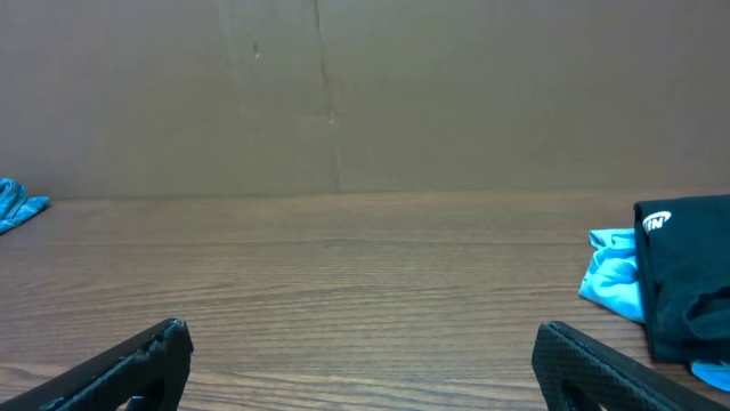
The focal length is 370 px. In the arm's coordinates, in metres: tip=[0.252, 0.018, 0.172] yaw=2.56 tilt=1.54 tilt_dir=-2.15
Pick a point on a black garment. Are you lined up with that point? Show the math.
Black garment: pixel (682, 224)
Where the gripper would land if it went straight down: below the image
Offset right in the image ≈ 0.282 m
Offset up in the image ≈ 0.221 m
Image right, in the arm's axes = (cos(yaw), sin(yaw)) = (cos(2.56), sin(2.56)) = (-0.836, 0.549)
Image up, in the arm's axes = (-sin(yaw), cos(yaw)) = (-0.549, -0.836)
Move = offset right × image right + offset up × image up = 0.282 × (-0.836, 0.549) + 0.221 × (-0.549, -0.836) = (-0.357, -0.030) m
Goal = tip + move = (0.252, 0.018) + (-0.357, -0.030) = (-0.105, -0.012) m
Distance to move = √((-0.357)² + (-0.030)²) = 0.358 m
Lined up (within 0.02 m)? 0.358 ≥ 0.02, so no
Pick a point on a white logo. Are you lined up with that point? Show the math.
White logo: pixel (655, 222)
Where the gripper would land if it went straight down: below the image
Offset right in the image ≈ 0.269 m
Offset up in the image ≈ 0.235 m
Image right, in the arm's axes = (cos(yaw), sin(yaw)) = (cos(2.56), sin(2.56)) = (-0.836, 0.549)
Image up, in the arm's axes = (-sin(yaw), cos(yaw)) = (-0.549, -0.836)
Move = offset right × image right + offset up × image up = 0.269 × (-0.836, 0.549) + 0.235 × (-0.549, -0.836) = (-0.354, -0.049) m
Goal = tip + move = (0.252, 0.018) + (-0.354, -0.049) = (-0.102, -0.031) m
Distance to move = √((-0.354)² + (-0.049)²) = 0.357 m
Lined up (within 0.02 m)? 0.357 ≥ 0.02, so no
